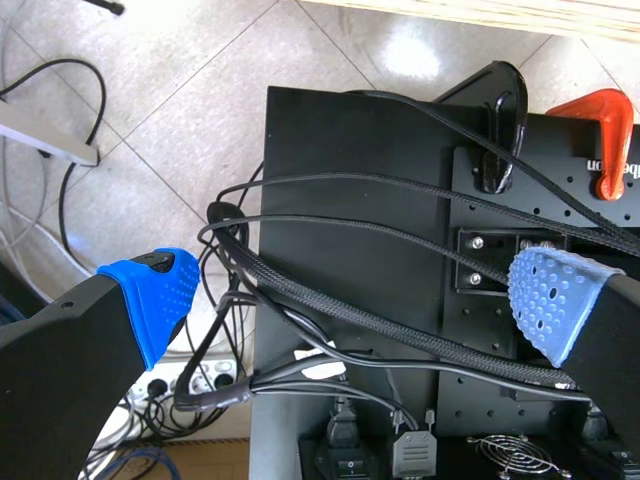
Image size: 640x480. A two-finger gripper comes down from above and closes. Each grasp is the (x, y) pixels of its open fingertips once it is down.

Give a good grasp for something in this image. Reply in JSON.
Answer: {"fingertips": [[340, 240], [349, 202]]}

